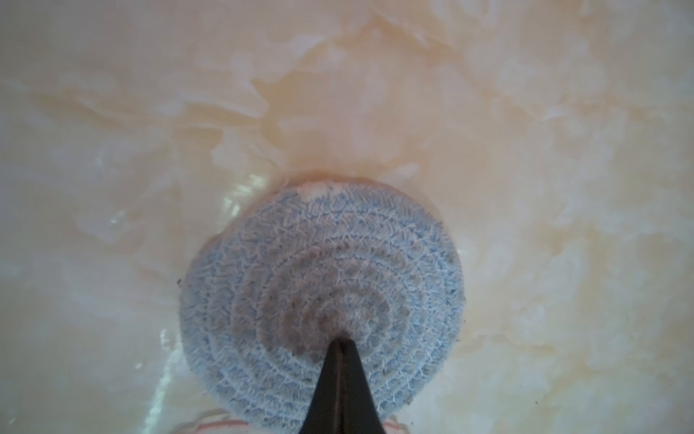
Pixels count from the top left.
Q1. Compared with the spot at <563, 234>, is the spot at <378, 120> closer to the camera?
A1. yes

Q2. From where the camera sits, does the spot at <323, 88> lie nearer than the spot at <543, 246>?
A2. yes

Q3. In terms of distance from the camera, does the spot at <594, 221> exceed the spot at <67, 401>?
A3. yes

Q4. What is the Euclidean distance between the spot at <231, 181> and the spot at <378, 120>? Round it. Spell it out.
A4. five centimetres

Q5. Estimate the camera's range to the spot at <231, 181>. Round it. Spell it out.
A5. eight centimetres

